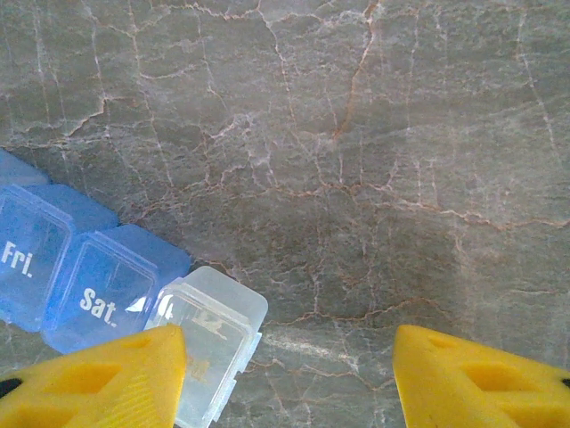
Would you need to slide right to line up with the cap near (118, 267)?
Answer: No.
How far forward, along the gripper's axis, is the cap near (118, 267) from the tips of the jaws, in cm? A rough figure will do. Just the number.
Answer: 1
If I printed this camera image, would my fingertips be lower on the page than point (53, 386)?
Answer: No.
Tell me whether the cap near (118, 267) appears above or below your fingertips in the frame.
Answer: Above.
